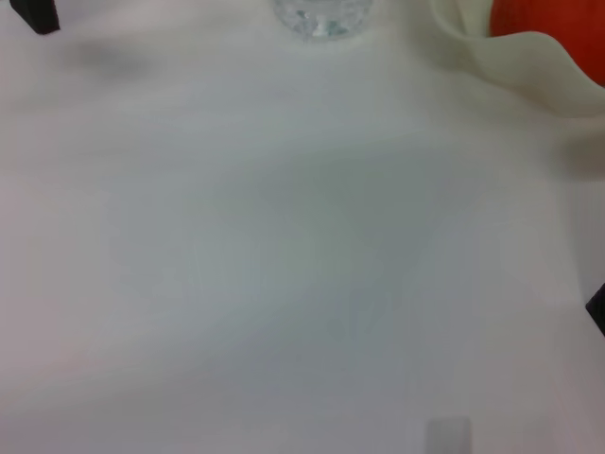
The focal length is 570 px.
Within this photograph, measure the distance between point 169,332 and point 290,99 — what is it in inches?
5.45

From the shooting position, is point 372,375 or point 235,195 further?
point 235,195

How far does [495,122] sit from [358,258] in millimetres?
108

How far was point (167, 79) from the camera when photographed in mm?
309

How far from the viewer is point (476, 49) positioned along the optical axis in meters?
0.27

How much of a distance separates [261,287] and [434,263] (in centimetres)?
7.5

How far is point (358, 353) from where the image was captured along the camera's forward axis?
0.23 metres

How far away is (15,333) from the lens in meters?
0.23

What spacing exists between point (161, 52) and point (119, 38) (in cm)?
2.7

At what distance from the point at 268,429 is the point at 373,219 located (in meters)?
0.10

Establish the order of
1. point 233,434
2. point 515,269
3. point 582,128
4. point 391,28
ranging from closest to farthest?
point 233,434 → point 515,269 → point 582,128 → point 391,28

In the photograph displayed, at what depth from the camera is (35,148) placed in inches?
11.12

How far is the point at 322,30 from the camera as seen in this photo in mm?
324

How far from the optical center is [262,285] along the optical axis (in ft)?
0.79

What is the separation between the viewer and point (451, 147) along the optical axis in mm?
284

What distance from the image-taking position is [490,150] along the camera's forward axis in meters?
0.28

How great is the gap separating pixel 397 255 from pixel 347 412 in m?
0.07

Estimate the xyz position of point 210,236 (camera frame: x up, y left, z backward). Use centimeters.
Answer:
(-0.4, 4.4, -25.5)

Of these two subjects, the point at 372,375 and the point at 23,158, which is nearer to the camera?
the point at 372,375

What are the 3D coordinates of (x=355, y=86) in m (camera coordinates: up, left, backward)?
(0.076, -0.025, -0.307)

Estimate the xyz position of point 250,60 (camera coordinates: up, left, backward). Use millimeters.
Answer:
(93, 32, -318)

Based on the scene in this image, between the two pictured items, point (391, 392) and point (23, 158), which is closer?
point (391, 392)

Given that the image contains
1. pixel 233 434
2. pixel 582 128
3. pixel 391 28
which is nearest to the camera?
pixel 233 434
